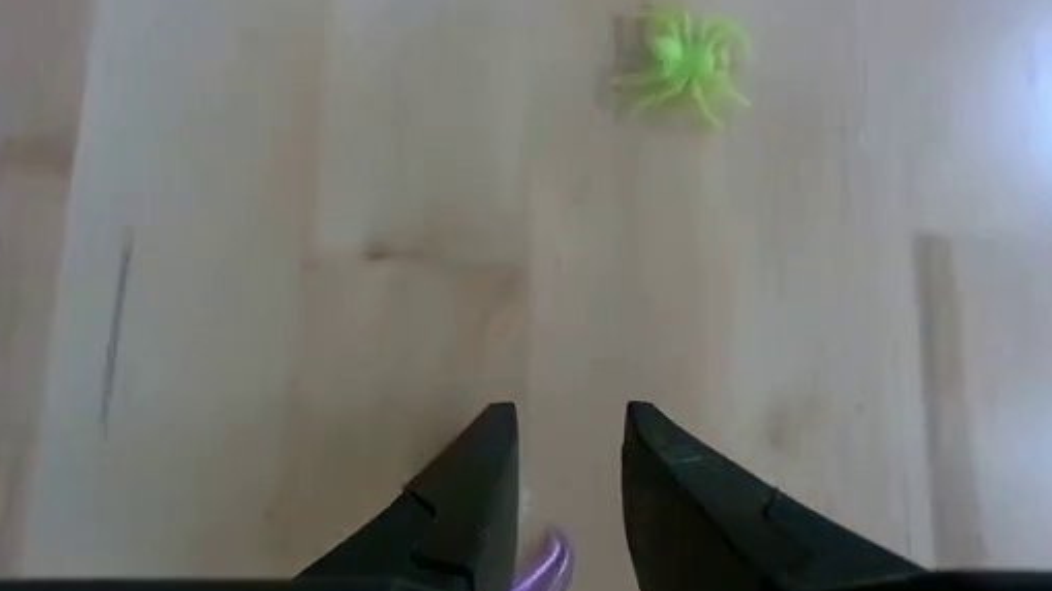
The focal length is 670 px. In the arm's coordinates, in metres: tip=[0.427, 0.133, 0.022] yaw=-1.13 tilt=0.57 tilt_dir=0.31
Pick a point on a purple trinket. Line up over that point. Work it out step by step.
Purple trinket: pixel (538, 587)
Where the gripper would land: (562, 448)
Gap right in the picture ≈ -0.004 m
Gap up in the picture ≈ -0.026 m
Picture right, in the arm's axes = (cos(yaw), sin(yaw)) = (cos(-1.13), sin(-1.13)) = (0.427, -0.904)
Picture up, in the arm's axes = (-sin(yaw), cos(yaw)) = (0.904, 0.427)
Move = gap right · picture right + gap up · picture up = -0.004 · (0.427, -0.904) + (-0.026) · (0.904, 0.427) = (-0.025, -0.007) m
Goal = tip + move = (0.427, 0.133) + (-0.025, -0.007) = (0.402, 0.126) m
Distance to move = √((-0.025)² + (-0.007)²) = 0.026 m
Lined up already (within 0.02 m)? 0.026 ≥ 0.02, so no
